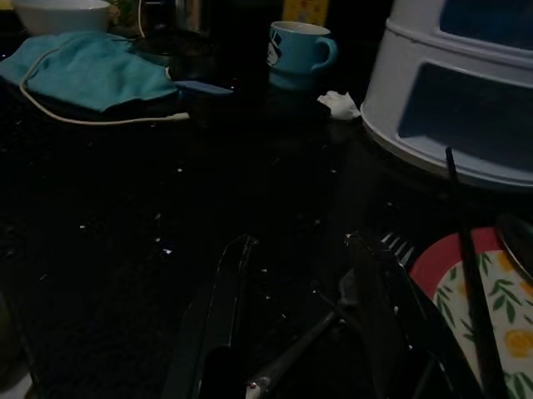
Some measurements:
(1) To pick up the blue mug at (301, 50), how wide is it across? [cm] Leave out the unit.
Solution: 9.9
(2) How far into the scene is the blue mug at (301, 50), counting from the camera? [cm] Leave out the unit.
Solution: 47.6
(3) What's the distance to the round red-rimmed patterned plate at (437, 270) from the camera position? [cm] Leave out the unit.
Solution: 22.1
